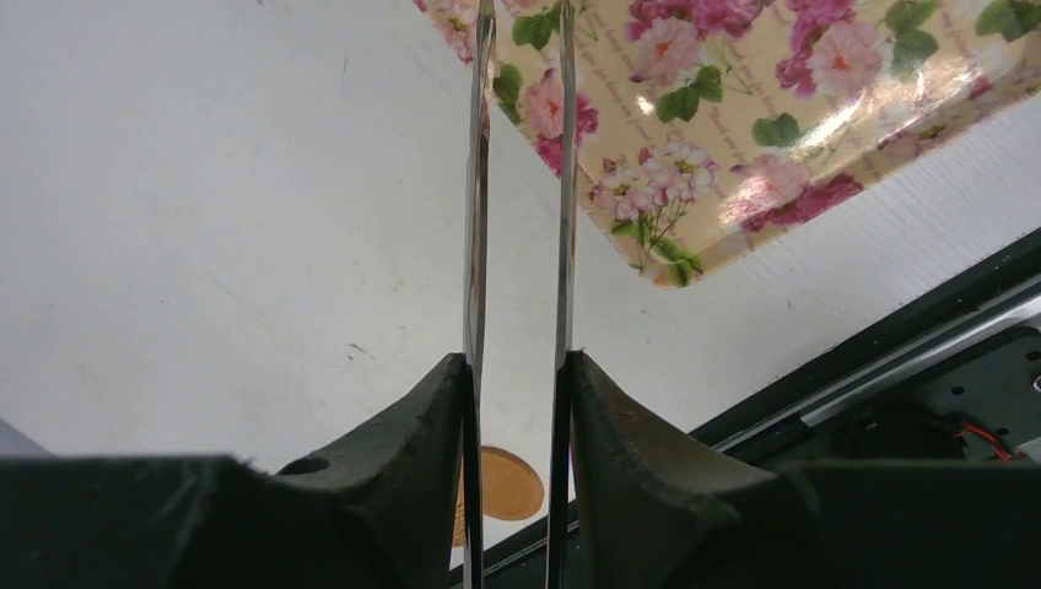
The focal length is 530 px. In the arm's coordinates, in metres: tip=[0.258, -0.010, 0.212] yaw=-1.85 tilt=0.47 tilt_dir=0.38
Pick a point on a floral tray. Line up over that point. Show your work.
Floral tray: pixel (760, 103)
Going straight down, the gripper lands at: (619, 173)
Error right in the picture ≈ 0.069 m
Error up in the picture ≈ 0.043 m
Picture right, in the arm's axes = (cos(yaw), sin(yaw)) = (cos(-1.85), sin(-1.85)) = (-0.276, -0.961)
Picture up, in the arm's axes = (-sin(yaw), cos(yaw)) = (0.961, -0.276)
Move = error right × picture right + error up × picture up = 0.069 × (-0.276, -0.961) + 0.043 × (0.961, -0.276) = (0.022, -0.078) m
Goal = tip + move = (0.258, -0.010) + (0.022, -0.078) = (0.280, -0.088) m
Length of the move = √(0.022² + (-0.078)²) = 0.081 m
Lined up to begin with (within 0.02 m)? 0.081 ≥ 0.02, so no
